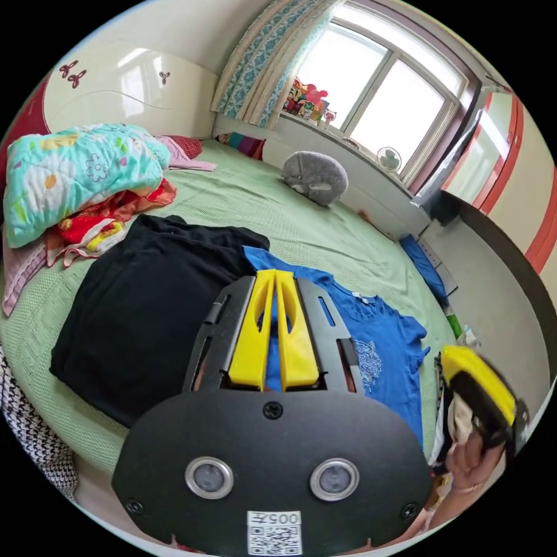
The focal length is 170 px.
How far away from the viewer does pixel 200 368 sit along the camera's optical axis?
6.3 centimetres

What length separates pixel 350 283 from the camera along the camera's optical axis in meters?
0.589

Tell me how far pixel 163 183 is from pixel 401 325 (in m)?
1.087

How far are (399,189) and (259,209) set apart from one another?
1.586 meters

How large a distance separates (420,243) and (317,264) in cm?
183.7

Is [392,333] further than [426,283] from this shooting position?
No

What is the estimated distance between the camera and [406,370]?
0.411 metres

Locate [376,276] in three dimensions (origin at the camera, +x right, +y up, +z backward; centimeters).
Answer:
(48.1, 1.0, -76.1)

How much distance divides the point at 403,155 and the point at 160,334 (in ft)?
7.887

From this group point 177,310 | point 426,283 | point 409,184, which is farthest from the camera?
point 409,184

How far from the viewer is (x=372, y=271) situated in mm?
788

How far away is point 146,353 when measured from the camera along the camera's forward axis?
7.10 inches

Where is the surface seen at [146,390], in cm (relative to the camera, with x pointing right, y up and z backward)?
(-17.7, -15.0, -15.7)

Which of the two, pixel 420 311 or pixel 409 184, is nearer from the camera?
pixel 420 311

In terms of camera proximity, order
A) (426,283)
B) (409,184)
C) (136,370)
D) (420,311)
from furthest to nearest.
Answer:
(409,184), (426,283), (420,311), (136,370)

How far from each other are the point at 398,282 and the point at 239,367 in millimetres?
1054

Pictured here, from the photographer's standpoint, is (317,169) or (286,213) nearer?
(286,213)

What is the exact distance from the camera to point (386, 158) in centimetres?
125.4

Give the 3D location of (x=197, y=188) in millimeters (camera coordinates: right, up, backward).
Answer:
(-344, 382, -618)

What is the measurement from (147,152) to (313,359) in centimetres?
65.6

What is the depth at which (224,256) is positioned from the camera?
1.098ft

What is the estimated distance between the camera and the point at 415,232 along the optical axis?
1.560m

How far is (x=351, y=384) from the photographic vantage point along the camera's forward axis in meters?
0.061
